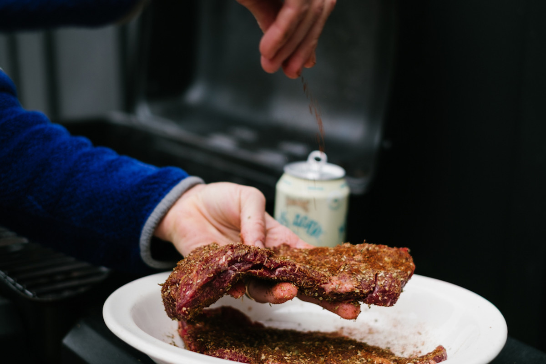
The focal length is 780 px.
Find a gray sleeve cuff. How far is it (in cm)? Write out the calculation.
Location: (158, 218)
Opposite edges: (144, 261), (186, 177)
Size in the image = sqrt((186 - 144)^2 + (261 - 177)^2) = 94 px
Real size ≈ 7.9 cm
Distance = focal length * real size / size in the image = 780 * 7.9 / 94 = 65.6 cm
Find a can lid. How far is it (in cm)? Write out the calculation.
Location: (315, 168)
Opposite edges: (284, 166), (344, 169)
Size in the image = sqrt((344 - 284)^2 + (169 - 166)^2) = 60 px
Real size ≈ 5.6 cm
Distance = focal length * real size / size in the image = 780 * 5.6 / 60 = 72.8 cm
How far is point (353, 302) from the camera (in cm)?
55.2
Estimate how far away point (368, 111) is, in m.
0.855
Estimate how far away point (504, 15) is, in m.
0.754
